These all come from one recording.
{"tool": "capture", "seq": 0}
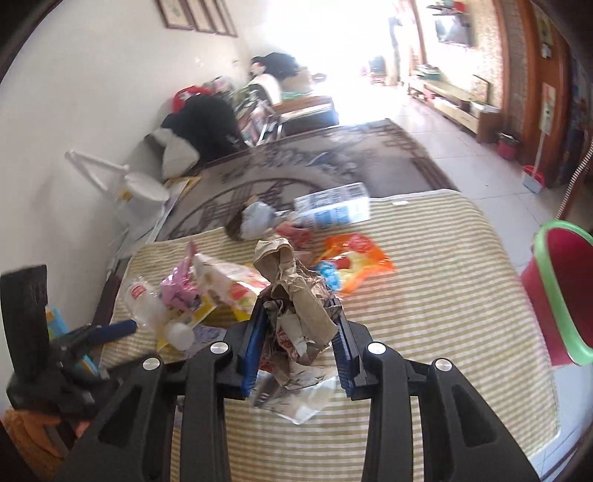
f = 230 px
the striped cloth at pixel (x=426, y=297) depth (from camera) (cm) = 25
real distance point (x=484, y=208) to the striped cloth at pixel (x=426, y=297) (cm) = 148
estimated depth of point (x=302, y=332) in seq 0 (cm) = 9
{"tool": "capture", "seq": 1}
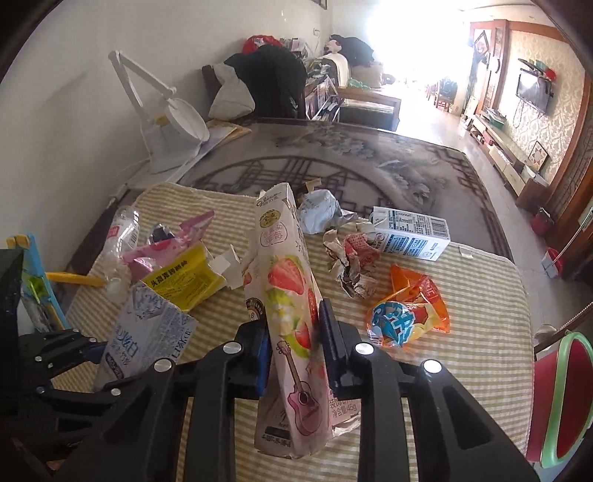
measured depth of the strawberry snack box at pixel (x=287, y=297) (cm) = 10
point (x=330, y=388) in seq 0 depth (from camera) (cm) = 21
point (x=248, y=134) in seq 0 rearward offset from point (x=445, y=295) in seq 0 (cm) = 99
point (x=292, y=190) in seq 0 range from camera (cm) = 47
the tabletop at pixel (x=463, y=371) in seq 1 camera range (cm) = 19
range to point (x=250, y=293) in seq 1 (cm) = 12
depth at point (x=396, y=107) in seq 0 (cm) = 256
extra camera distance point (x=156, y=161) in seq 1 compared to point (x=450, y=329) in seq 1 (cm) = 24
